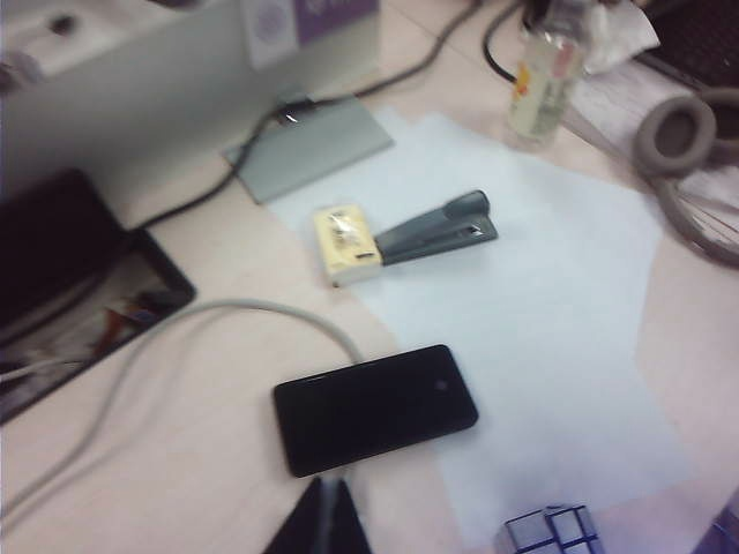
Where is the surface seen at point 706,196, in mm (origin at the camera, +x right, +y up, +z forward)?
(374, 93, 603)

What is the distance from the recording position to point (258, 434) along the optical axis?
1.500 feet

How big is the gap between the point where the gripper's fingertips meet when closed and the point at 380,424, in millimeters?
362

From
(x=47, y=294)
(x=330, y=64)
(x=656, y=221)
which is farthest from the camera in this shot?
(x=330, y=64)

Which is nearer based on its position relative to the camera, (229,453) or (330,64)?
(229,453)

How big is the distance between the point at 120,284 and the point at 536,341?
0.417m

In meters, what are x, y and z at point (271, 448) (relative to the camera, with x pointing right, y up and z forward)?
(-0.092, -0.146, 0.452)

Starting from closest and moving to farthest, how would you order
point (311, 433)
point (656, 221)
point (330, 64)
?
point (311, 433)
point (656, 221)
point (330, 64)

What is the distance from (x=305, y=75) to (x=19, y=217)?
0.340m

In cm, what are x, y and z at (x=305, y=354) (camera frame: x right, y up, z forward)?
(-7.0, -7.3, 49.6)

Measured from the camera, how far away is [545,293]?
53.8 centimetres

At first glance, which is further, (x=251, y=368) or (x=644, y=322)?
(x=644, y=322)

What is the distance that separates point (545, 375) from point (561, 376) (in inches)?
0.60

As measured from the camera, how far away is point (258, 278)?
535 mm

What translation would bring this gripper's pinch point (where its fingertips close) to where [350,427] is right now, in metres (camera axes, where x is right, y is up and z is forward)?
(-0.015, -0.088, 0.347)

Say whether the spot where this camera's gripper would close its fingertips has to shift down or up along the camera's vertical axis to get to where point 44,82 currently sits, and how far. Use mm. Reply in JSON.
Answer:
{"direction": "up", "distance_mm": 200}

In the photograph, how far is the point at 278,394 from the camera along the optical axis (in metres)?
0.450

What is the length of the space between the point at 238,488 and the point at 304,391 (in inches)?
3.67

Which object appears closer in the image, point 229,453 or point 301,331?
point 229,453

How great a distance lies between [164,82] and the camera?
0.510m

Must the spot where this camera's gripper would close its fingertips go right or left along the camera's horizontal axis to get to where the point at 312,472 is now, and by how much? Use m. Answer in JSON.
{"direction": "left", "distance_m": 0.044}

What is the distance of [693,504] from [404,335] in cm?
28.1

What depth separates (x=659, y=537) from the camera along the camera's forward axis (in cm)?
42.5

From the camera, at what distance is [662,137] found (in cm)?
60.5

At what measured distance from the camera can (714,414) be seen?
0.479m

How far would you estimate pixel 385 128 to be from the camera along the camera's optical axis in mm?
650

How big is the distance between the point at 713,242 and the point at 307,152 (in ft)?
1.493
